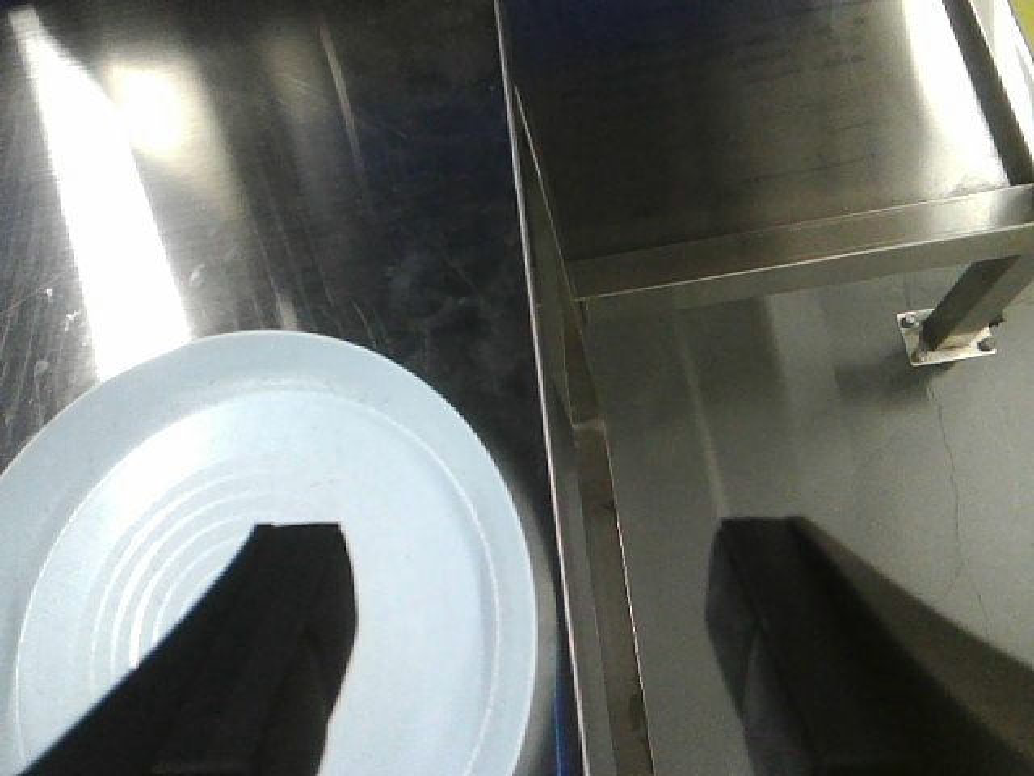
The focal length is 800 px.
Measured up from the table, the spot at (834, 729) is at 6.1 inches.
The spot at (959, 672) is 6.0 inches above the table.
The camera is 9.5 inches above the table.
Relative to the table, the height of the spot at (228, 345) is 0.9 inches.
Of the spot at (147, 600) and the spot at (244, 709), the spot at (147, 600) is lower.
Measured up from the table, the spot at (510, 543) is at 0.6 inches.
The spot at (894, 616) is 5.7 inches above the table.
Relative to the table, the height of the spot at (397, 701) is 0.0 inches.
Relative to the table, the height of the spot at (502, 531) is 0.6 inches.
